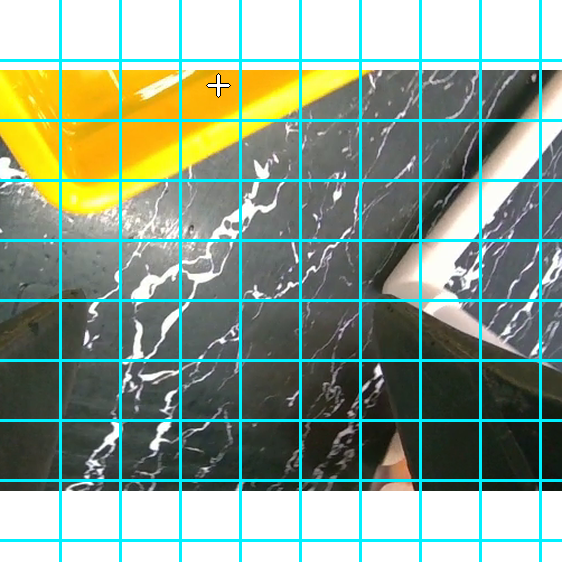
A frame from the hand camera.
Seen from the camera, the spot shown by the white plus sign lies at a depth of 22 cm.
